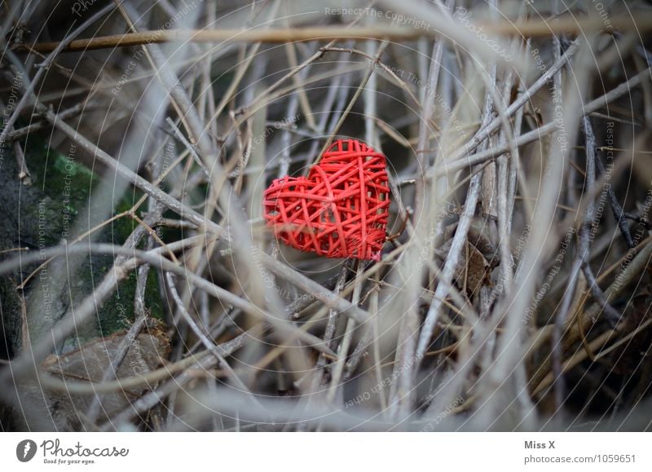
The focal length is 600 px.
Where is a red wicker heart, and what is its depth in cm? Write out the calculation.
Location: (333, 205)
Edges: (275, 231), (387, 180)
Size in the image = √((387 − 275)² + (231 − 180)²) = 123 px
Physical size ≈ 5.5 cm
Depth = focal length × physical size / size in the image = 600 × 5.5 / 123 = 26.8 cm
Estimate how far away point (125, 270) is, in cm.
28.2
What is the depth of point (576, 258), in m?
0.29
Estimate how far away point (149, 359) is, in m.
0.28
